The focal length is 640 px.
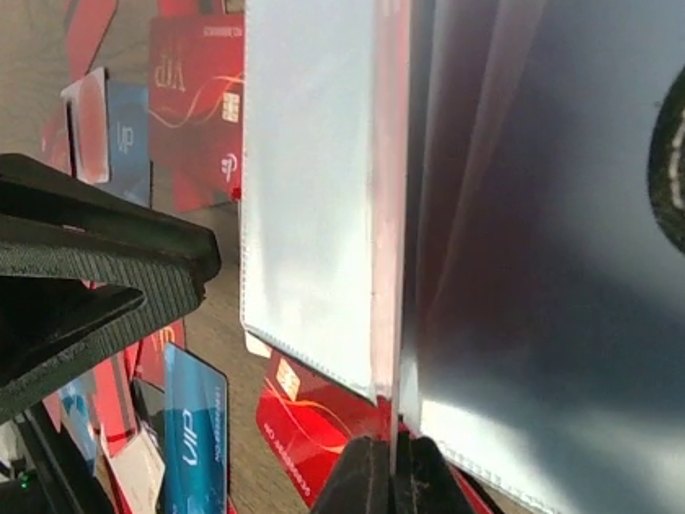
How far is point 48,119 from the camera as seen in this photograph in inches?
16.06

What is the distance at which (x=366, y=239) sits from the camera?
0.125m

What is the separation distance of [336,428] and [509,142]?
0.093 metres

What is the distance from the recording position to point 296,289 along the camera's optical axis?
5.99 inches

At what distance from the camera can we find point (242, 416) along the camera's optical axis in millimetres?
210

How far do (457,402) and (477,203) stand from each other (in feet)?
0.113

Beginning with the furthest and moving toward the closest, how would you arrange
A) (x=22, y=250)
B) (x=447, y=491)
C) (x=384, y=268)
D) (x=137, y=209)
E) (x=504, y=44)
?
(x=137, y=209) > (x=22, y=250) > (x=384, y=268) > (x=504, y=44) > (x=447, y=491)

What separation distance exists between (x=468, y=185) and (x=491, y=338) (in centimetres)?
2.5

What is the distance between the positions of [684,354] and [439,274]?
0.042m

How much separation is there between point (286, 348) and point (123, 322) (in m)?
0.057

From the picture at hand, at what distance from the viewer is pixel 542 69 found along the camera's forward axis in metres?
0.089

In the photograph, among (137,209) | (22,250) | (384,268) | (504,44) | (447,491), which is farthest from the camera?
(137,209)

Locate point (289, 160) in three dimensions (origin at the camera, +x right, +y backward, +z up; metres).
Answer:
(-0.012, -0.148, 0.022)

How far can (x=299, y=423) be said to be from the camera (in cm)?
17.6

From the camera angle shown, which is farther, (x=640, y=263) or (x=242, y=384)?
(x=242, y=384)

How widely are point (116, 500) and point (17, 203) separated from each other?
0.658ft

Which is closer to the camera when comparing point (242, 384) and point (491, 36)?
point (491, 36)

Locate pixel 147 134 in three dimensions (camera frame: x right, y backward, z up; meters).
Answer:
(-0.078, -0.260, 0.049)

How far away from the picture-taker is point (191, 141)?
0.733ft

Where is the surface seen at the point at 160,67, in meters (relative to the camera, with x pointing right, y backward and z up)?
(-0.068, -0.243, 0.071)

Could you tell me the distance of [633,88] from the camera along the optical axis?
3.06 inches

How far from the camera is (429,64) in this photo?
107 mm

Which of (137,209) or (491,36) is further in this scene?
(137,209)
